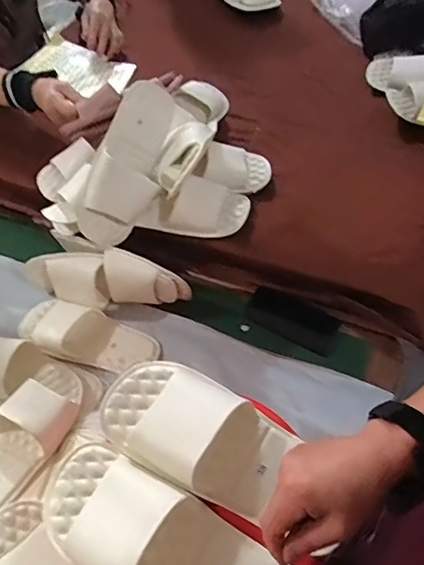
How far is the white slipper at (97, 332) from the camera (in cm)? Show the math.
Edge pixels: (22, 319), (160, 355)
True size across the view ~ 24.7 cm
Size in the image = sqrt((160 - 22)**2 + (355 - 319)**2) = 143 px
Focal length ~ 490 px
Distance from the camera = focal length * true size / size in the image = 490 * 24.7 / 143 = 84.6 cm
